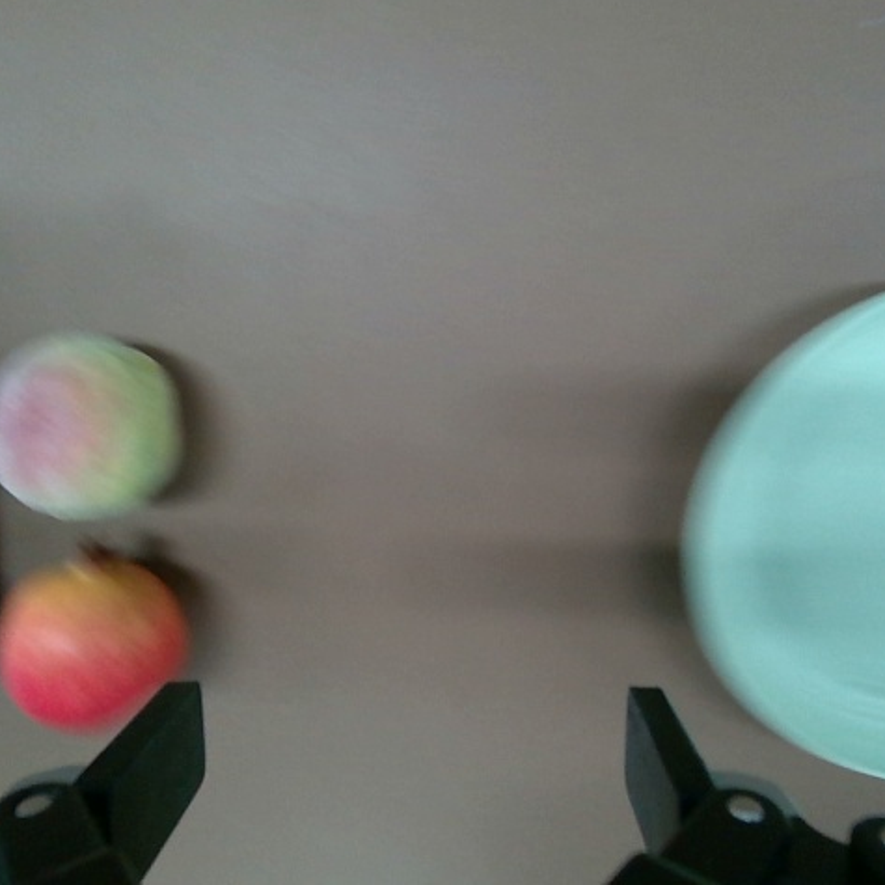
If the green plate at [871, 531] were pushed a little toward the left edge of the frame, would it get farther from the centre?
no
To slide the green plate at [871, 531] away from the centre of the photo, which side of it should I push, left or right?
left
Does the fruit at [88, 638] come before or after the image centre in a left-to-right scan?
before
